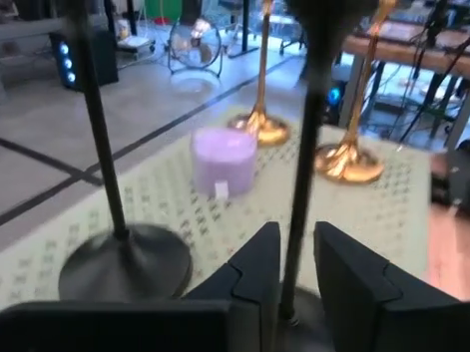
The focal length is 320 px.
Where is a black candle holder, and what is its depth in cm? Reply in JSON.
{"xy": [129, 265], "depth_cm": 16.8}
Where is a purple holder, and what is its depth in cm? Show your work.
Pixel: (224, 146)
Endpoints: (224, 128), (224, 197)
Size in pixels = 197 − 128 = 69 px
Physical size ≈ 5.6 cm
Depth = focal length × physical size ÷ size in pixels = 320 × 5.6 ÷ 69 = 26.0 cm
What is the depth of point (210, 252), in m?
0.204
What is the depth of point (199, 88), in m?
3.644
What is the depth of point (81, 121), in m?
2.735
